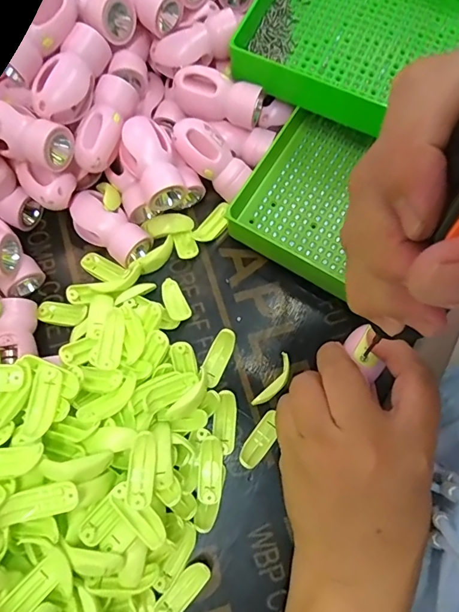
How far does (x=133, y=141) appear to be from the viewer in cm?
29.6

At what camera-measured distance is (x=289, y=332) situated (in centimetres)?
31.4

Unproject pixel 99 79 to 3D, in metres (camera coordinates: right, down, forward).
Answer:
(-0.091, -0.159, 0.300)

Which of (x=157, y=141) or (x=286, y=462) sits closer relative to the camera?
(x=286, y=462)

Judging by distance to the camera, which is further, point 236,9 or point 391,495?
point 236,9

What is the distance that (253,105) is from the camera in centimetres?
31.2

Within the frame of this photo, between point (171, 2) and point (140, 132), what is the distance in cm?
9.3

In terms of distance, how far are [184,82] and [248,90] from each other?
0.156 feet

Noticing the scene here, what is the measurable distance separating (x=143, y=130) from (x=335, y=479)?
0.832ft

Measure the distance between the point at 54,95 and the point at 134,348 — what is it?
0.574 ft

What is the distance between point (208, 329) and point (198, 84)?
179 millimetres

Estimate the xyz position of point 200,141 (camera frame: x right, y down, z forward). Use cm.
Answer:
(-2.1, -11.7, 30.4)

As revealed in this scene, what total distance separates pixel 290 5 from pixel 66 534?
405 millimetres

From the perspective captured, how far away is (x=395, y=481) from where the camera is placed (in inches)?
8.49

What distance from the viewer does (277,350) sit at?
309 mm

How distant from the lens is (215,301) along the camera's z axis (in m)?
0.321

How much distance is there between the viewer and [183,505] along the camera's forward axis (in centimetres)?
27.2

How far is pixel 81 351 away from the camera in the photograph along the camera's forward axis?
0.927 feet

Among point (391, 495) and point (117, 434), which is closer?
point (391, 495)

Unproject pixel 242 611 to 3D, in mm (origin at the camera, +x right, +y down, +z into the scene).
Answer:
(8, 191, 267)

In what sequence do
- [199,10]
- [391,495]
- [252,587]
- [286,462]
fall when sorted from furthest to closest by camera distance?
[199,10] → [252,587] → [286,462] → [391,495]

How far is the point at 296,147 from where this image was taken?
34.1 centimetres

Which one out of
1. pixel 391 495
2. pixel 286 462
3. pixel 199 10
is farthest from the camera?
pixel 199 10
